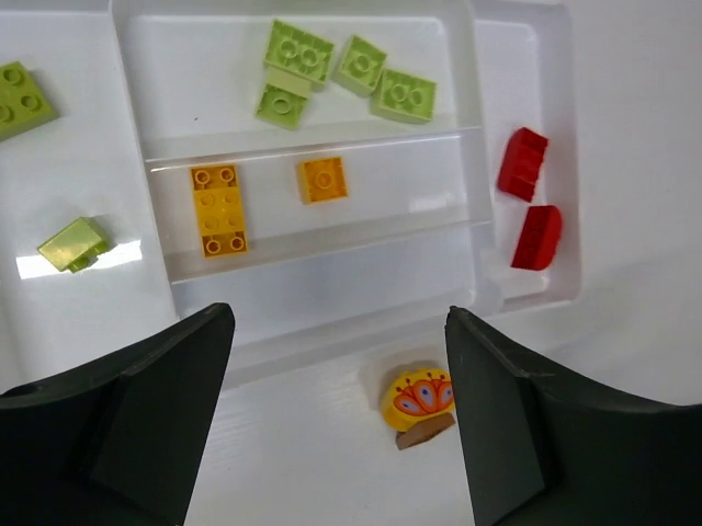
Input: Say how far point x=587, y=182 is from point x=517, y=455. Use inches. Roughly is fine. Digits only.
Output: 18
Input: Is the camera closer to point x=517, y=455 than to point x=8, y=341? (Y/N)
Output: Y
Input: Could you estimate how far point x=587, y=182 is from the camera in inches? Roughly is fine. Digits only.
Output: 18
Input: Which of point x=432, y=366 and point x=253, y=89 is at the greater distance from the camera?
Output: point x=432, y=366
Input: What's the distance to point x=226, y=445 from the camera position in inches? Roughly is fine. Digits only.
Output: 13
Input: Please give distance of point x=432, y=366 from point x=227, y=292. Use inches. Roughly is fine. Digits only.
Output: 8
